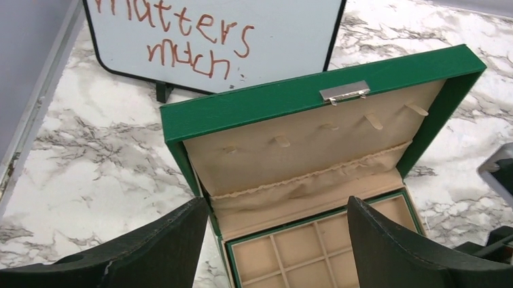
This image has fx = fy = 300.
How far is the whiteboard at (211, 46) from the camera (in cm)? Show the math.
Real size ≈ 30.3 cm
Edge pixels: (94, 46), (332, 46)
Apparent size = 332 - 94 = 238 px
Distance = focal length * real size / apparent size = 300 * 30.3 / 238 = 38.2 cm
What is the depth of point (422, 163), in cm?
43.1
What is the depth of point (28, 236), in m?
0.342
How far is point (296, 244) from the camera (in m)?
0.334
